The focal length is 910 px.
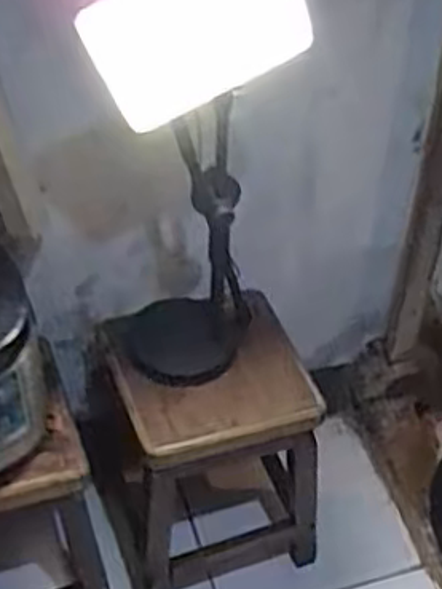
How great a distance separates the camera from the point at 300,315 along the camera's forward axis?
186.1cm

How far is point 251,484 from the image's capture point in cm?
178.6

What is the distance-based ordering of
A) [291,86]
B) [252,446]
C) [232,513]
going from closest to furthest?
[291,86], [252,446], [232,513]

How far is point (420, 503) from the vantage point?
73.23 inches

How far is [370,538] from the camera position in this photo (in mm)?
1755

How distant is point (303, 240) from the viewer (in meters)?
1.686

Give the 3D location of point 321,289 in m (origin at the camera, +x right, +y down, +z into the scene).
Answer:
(0.201, -0.008, 1.825)

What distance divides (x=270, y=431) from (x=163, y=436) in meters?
0.174

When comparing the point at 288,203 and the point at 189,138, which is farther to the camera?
the point at 288,203

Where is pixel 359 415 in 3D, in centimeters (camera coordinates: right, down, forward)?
(29.6, 25.8, 191.7)

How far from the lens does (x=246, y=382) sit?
4.665ft

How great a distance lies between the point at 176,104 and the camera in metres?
1.245

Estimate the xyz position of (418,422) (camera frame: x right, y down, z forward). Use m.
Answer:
(0.423, 0.272, 1.911)

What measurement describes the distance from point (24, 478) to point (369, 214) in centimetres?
79.9

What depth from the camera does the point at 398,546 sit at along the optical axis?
5.758 feet

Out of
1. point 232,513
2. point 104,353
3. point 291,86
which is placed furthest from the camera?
point 232,513

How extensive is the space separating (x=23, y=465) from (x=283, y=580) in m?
0.643

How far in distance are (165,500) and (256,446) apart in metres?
0.402

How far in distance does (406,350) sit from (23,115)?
3.044 feet

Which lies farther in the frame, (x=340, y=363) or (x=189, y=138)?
(x=340, y=363)

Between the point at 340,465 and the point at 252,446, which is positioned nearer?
the point at 252,446

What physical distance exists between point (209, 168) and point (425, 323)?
77.3 cm

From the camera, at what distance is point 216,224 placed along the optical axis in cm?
126.8
